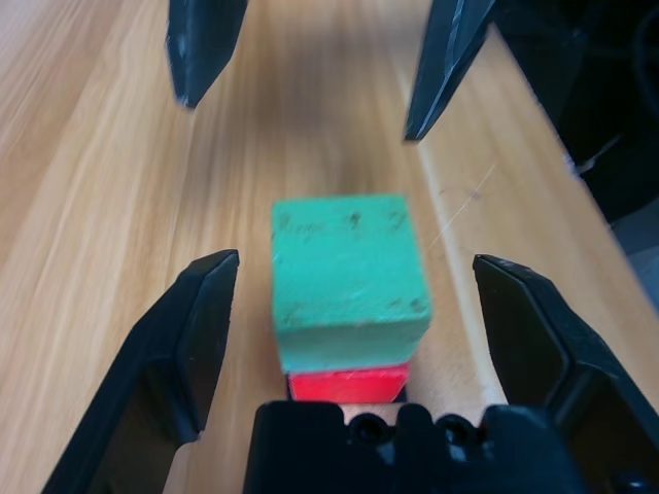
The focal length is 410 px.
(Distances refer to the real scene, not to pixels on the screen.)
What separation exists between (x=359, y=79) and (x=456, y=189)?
0.123 m

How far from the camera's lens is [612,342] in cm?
19.5

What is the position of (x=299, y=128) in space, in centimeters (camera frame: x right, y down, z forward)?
(-2.0, -8.1, 27.2)

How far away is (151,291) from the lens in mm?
200

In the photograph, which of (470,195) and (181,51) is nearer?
(181,51)

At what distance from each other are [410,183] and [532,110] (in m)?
0.125

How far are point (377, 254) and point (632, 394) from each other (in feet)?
0.211

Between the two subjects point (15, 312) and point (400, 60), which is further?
point (400, 60)

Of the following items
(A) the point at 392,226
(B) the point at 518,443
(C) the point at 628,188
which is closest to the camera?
(B) the point at 518,443

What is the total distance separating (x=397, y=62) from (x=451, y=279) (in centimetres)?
19.9

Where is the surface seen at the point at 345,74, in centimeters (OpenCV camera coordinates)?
(1.3, -13.4, 31.1)

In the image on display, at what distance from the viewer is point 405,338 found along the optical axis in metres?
0.114

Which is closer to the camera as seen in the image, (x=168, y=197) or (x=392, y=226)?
(x=392, y=226)

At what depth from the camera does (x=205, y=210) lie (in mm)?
229

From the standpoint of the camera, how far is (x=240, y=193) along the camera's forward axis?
23.7 cm

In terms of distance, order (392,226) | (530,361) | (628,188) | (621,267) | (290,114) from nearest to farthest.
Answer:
(530,361), (392,226), (621,267), (290,114), (628,188)

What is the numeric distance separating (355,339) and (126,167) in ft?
0.660

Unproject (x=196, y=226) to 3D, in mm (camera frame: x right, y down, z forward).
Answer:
(-72, -12, 223)

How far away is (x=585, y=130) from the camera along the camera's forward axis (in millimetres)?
1251

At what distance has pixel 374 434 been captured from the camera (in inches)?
2.56

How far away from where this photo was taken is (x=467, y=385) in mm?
181

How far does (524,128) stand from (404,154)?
3.69 inches

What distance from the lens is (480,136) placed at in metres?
0.276
